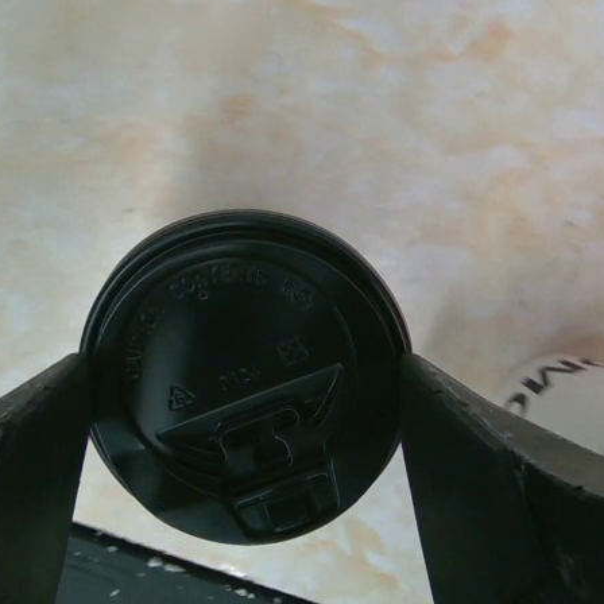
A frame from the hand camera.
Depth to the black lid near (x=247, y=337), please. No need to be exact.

6 inches

